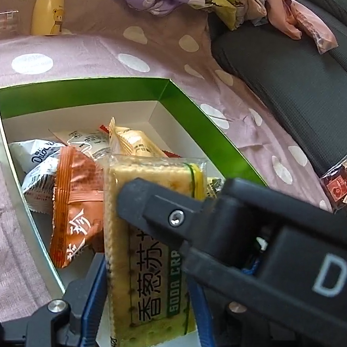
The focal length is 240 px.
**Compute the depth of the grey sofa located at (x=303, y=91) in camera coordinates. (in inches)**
25.0

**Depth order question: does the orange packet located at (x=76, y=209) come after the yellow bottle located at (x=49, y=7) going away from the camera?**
No

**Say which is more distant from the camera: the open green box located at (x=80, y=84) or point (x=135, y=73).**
point (x=135, y=73)

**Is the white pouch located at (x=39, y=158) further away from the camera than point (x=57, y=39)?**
No

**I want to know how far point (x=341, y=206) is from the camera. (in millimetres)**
536

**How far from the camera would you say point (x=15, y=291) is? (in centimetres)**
13.1

